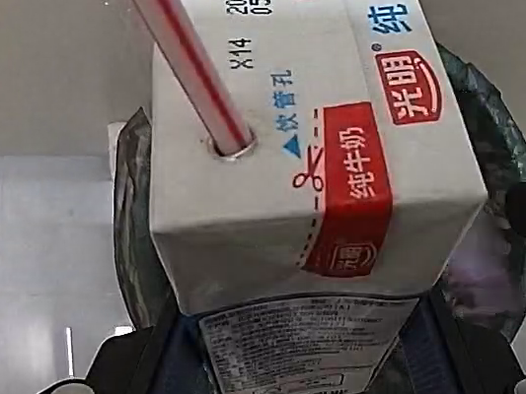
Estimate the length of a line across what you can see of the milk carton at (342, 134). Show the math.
Actual size: about 4.1 cm
Endpoints: (152, 168), (461, 113)
Size in pixels = sqrt((461 - 152)^2 + (168 - 113)^2) = 314 px
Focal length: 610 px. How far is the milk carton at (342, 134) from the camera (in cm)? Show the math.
Depth = focal length * actual size / size in pixels = 610 * 4.1 / 314 = 8.0 cm
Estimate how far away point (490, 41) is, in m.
0.440
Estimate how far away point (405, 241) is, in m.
0.080
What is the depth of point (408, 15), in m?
0.088
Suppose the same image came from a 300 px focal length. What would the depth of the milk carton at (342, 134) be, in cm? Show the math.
Depth = focal length * actual size / size in pixels = 300 * 4.1 / 314 = 3.9 cm
